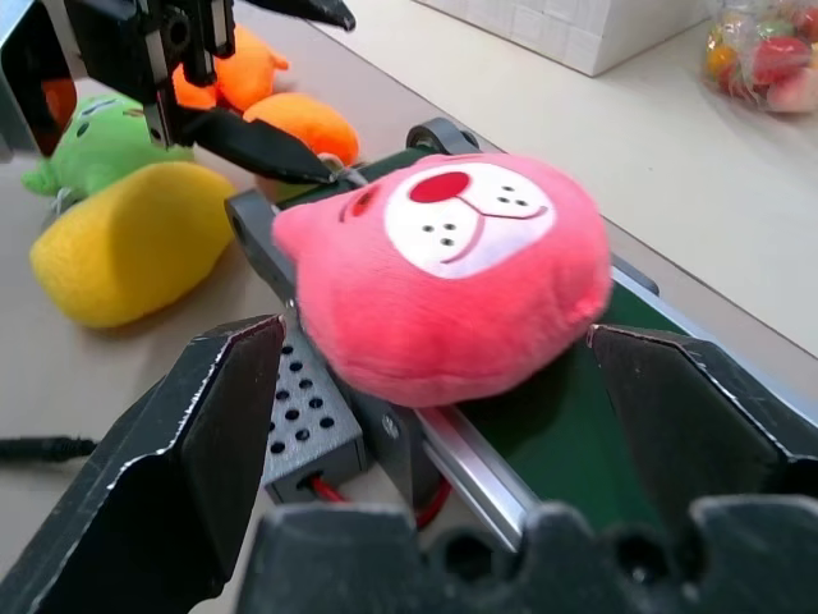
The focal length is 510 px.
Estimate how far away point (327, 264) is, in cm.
14.1
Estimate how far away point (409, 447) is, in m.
0.17
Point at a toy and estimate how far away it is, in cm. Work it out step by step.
Position in the image: (141, 242)
Endpoints: (51, 297), (233, 188)
Span in the image = sqrt((233 - 51)^2 + (297 - 188)^2) = 212 px
Real span: about 10.6 cm
Depth = focal length * real span / span in the image = 510 * 10.6 / 212 = 25.5 cm
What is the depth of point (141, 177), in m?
0.26
